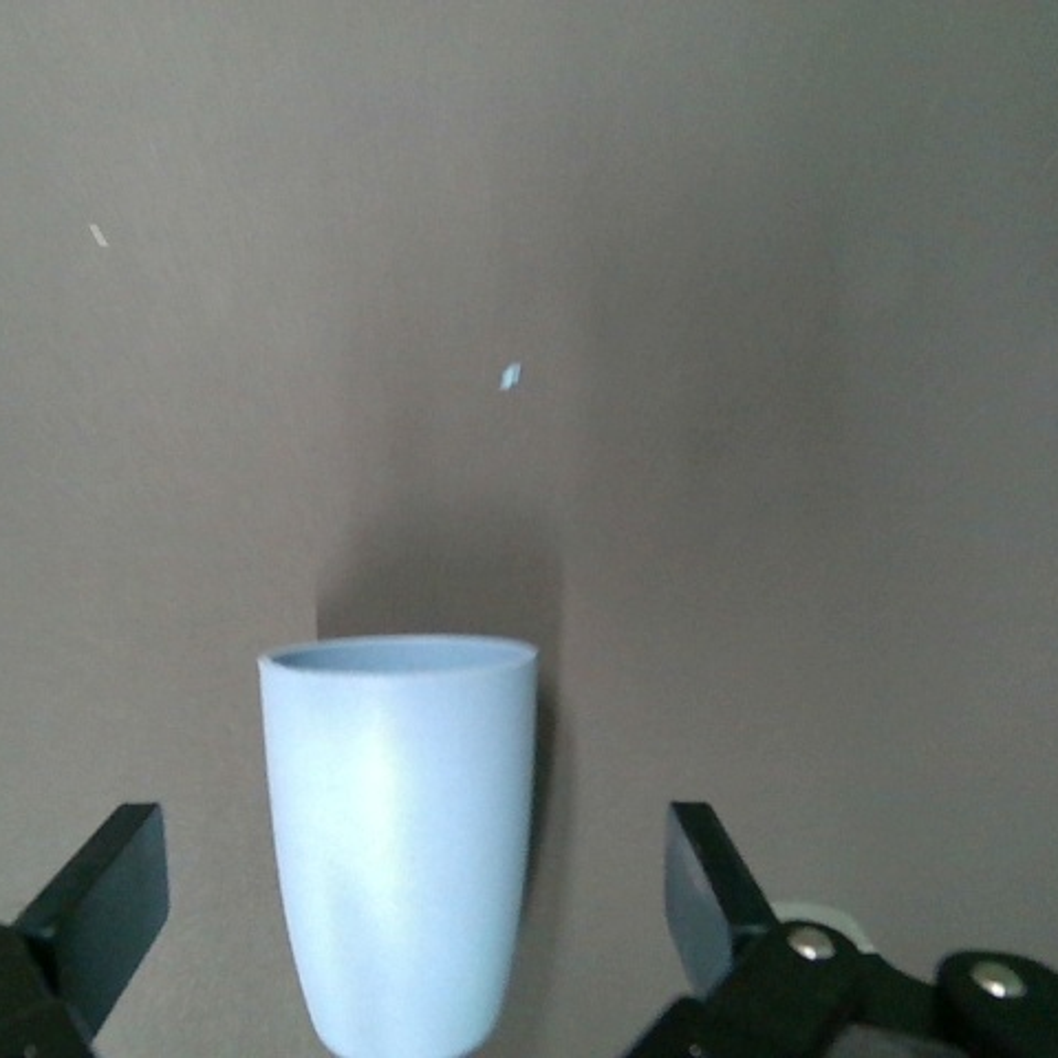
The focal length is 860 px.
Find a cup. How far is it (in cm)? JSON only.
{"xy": [397, 737], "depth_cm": 21.0}
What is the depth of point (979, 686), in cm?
29.3
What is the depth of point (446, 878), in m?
0.218
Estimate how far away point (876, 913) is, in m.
0.283
